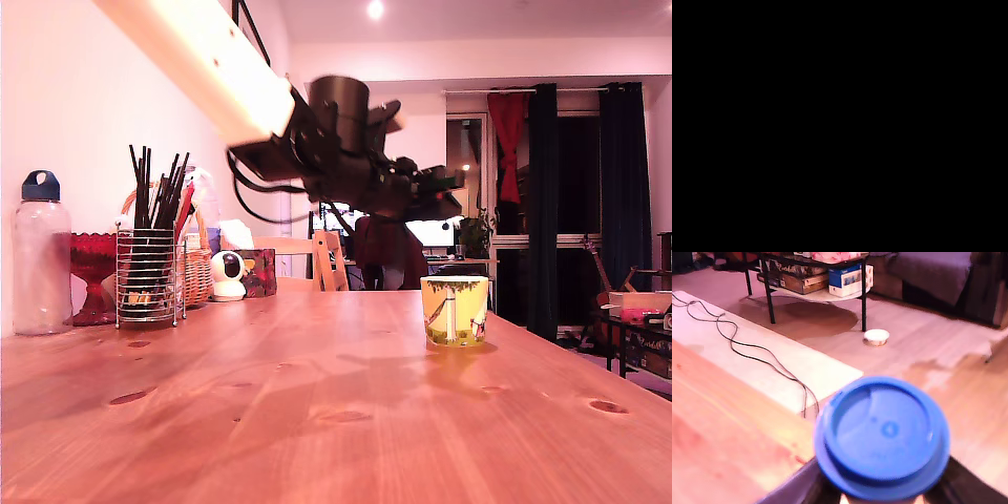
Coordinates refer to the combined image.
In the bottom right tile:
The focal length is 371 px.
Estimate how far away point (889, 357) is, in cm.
198.4
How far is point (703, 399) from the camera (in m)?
0.434
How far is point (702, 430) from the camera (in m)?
0.388
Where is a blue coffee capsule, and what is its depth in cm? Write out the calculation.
Pixel: (882, 435)
Edges: (814, 439), (949, 439)
Span in pixels = 949 - 814 = 135 px
Real span ≈ 3.6 cm
Distance = focal length × real span / span in pixels = 371 × 3.6 / 135 = 9.9 cm
